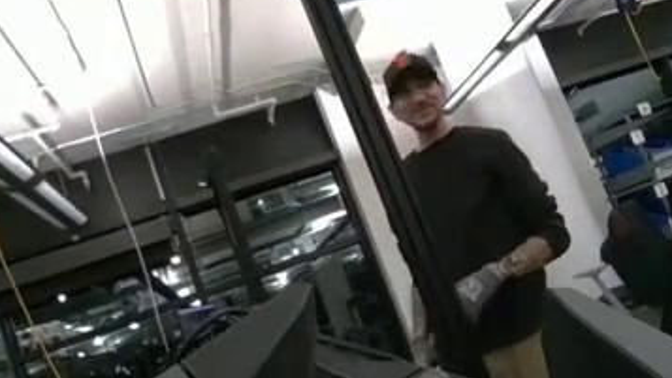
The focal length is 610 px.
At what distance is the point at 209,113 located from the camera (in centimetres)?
531.0

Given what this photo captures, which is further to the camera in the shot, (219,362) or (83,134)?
(83,134)

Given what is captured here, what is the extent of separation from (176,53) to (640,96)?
405.2 centimetres

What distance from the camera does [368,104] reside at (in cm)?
80.2

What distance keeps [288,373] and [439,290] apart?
691 millimetres

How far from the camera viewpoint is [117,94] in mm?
4552

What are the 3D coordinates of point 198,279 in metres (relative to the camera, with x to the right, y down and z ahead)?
(-1.095, 0.730, 4.969)

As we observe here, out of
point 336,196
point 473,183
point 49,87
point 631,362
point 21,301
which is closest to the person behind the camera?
point 631,362

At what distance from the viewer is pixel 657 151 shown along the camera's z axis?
5121 millimetres

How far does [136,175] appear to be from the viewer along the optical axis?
5.269 metres

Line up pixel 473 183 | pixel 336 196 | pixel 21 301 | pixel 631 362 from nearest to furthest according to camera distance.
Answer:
pixel 631 362 → pixel 473 183 → pixel 21 301 → pixel 336 196

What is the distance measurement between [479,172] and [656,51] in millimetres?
4691

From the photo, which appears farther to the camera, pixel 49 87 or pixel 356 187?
pixel 356 187

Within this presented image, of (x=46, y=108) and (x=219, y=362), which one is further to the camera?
(x=46, y=108)

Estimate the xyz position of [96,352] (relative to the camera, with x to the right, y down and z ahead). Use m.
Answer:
(-1.809, 1.249, 4.719)

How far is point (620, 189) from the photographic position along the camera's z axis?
5030 millimetres

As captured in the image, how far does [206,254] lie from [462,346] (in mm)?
4497

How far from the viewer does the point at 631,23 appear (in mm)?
5714

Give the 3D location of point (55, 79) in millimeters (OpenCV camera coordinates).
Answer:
(-1805, -702, 4097)

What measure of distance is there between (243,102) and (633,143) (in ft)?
11.181

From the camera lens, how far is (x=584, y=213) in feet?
15.513

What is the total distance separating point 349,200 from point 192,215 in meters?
1.337

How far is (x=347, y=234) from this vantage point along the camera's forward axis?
531.3cm
